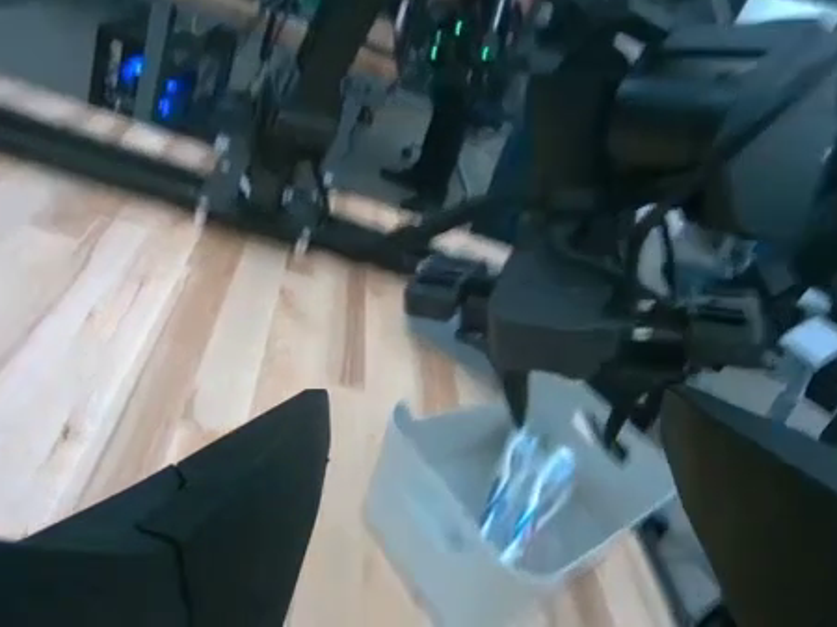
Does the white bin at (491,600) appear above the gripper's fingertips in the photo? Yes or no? No
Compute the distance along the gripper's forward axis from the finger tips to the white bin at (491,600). Approximately 164 mm
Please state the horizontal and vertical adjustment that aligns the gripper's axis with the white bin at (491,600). Right by 14 mm, down by 220 mm
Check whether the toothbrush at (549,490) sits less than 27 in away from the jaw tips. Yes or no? Yes
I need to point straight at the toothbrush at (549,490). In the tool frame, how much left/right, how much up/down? Right by 70 mm, down by 254 mm
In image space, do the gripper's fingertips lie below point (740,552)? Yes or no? No
